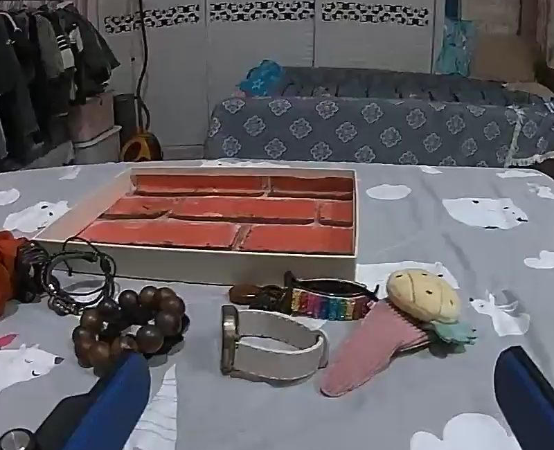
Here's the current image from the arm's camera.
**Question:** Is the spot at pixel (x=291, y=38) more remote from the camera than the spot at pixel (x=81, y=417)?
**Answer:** Yes

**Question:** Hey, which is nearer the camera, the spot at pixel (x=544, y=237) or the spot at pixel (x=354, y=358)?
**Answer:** spot at pixel (x=354, y=358)

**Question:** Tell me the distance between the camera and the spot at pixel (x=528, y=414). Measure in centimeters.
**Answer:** 7.9

